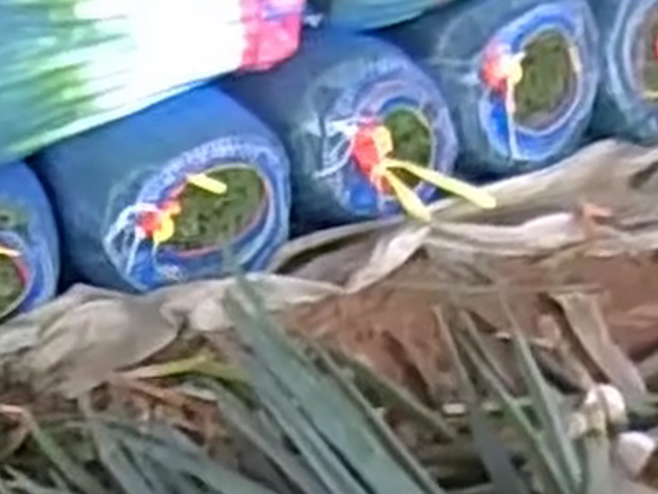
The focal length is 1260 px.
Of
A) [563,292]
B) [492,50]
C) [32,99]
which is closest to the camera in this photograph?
[32,99]

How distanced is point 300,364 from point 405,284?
26.62 inches

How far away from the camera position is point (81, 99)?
168.0 cm

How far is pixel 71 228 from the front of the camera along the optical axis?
1.71 meters

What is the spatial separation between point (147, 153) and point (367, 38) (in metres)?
0.42

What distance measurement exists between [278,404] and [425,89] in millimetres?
873

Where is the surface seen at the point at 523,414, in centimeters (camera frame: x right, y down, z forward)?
(18.9, 16.5, 126.7)

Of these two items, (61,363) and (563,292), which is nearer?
(61,363)

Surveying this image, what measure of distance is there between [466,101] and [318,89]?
28.9 cm

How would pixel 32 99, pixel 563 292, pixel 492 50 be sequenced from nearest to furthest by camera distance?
pixel 32 99 < pixel 563 292 < pixel 492 50

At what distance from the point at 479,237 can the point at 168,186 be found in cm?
48.8

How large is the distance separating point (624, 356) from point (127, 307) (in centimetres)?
65.8

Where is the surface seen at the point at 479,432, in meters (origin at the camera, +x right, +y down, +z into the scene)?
(0.144, 0.180, 1.241)

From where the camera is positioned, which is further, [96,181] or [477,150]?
[477,150]

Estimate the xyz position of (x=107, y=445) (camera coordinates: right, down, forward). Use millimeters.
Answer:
(-216, 194, 1207)

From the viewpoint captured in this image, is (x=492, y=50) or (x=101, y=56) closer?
(x=101, y=56)

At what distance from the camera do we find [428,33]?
2.07 metres

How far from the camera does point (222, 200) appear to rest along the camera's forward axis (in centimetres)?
173.2

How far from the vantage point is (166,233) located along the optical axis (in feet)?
5.57

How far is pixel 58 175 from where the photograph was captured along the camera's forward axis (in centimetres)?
171.8

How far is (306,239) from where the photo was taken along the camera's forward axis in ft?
6.39

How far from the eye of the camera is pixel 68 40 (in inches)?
63.78

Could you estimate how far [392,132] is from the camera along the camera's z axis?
1.92 metres
